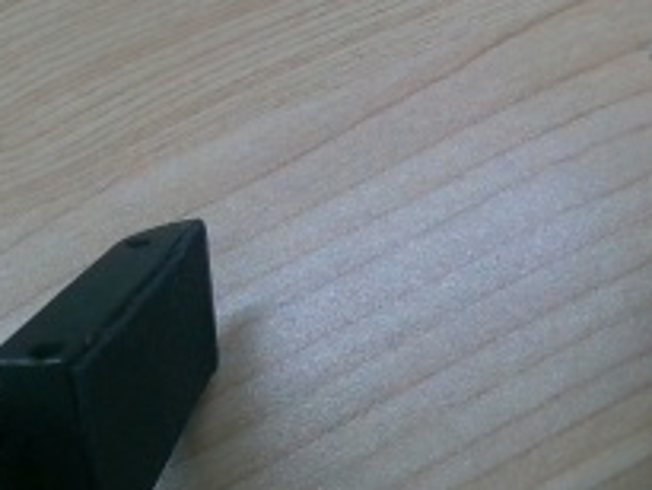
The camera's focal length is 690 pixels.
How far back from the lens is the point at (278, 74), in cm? 13.1 centimetres
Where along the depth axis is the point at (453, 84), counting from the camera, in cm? 12.6 centimetres
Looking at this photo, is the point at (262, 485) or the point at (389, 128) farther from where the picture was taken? The point at (389, 128)
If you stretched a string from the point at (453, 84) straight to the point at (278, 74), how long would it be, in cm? 3.3 centimetres
